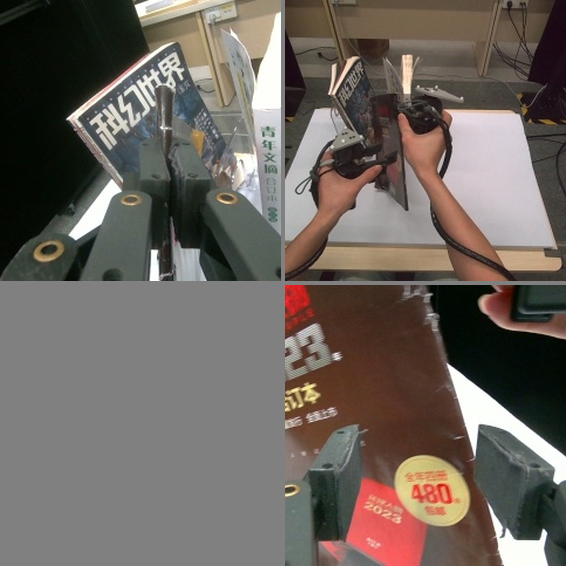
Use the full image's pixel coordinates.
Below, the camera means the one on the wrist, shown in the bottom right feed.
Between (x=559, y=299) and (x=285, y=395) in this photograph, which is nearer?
(x=559, y=299)

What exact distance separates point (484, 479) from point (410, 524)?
0.083 m

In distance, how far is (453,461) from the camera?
13.8cm

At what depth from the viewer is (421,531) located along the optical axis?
0.524 ft

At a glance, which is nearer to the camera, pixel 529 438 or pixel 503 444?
pixel 503 444

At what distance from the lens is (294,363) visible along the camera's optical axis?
15.0cm

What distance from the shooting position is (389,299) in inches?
4.76

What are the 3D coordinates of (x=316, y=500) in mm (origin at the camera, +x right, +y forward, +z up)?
(-30, 67, -21)

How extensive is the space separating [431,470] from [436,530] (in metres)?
0.040

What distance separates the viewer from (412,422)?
13.9 cm

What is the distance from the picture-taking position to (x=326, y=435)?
6.31 inches

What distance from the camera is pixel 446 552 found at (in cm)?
15.8

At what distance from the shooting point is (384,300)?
0.122 metres

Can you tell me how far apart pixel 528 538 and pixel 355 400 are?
109 mm

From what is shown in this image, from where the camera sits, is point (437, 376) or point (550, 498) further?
point (437, 376)

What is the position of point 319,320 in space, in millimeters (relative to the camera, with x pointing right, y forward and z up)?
(-59, 136, 59)

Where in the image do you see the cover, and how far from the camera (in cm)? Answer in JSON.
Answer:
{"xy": [343, 391], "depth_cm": 14.6}

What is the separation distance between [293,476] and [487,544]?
0.141 m
